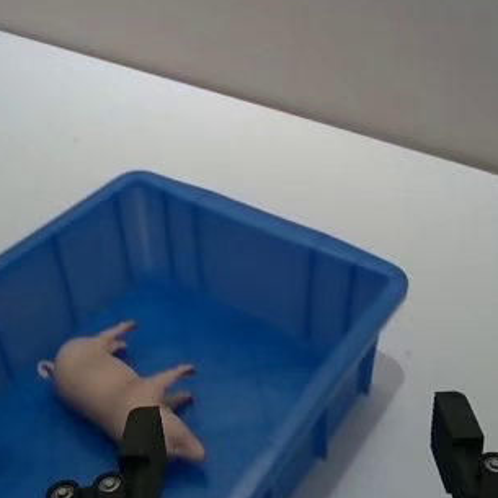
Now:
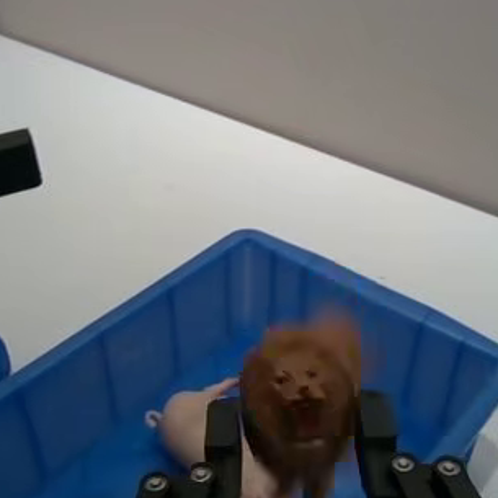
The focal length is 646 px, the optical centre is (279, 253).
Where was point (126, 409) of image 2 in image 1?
[20, 362]
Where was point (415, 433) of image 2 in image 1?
[314, 359]
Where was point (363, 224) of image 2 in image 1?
[271, 164]
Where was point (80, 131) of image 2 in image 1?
out of view
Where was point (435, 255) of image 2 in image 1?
[343, 189]
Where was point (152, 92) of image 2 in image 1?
[54, 47]
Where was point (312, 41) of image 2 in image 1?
out of view
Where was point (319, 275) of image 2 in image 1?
[210, 210]
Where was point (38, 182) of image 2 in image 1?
out of view
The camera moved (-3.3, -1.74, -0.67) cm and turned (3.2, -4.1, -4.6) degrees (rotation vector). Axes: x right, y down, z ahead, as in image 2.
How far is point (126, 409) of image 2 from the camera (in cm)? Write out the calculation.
Same point in image 1: (20, 362)
Lens distortion: small
With the camera's turn undone = (20, 362) rotated by (-3.2, 4.1, 4.6) degrees = (61, 377)
Parallax in x = 61 − 126 = -65 px
Pixels from centre = 61 − 279 = -218 px
Depth = (focal length × move right − pixels from centre × move ahead) / parallax = (646 × (-3.3) − (-218) × (-0.67)) / (-65) = (-2131.8 − 146.06) / (-65) = -2277.86 / (-65) = 35.0 cm
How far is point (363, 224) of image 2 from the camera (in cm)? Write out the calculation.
Same point in image 1: (271, 164)
Lens distortion: small
With the camera's turn undone = (271, 164) rotated by (-3.2, 4.1, 4.6) degrees = (323, 202)
Parallax in x = 323 − 363 = -40 px
Pixels from centre = 323 − 279 = 44 px
Depth = (focal length × move right − pixels from centre × move ahead) / parallax = (646 × (-3.3) − 44 × (-0.67)) / (-40) = (-2131.8 − (-29.48)) / (-40) = -2102.32 / (-40) = 52.6 cm
